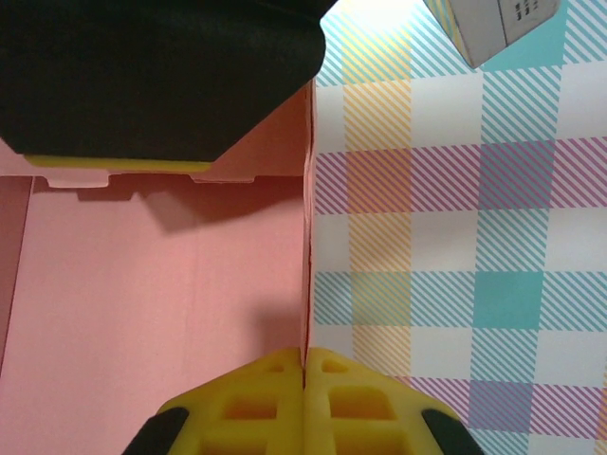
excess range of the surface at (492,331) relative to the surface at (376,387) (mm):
467
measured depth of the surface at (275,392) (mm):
71
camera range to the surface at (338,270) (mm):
557
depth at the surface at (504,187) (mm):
490
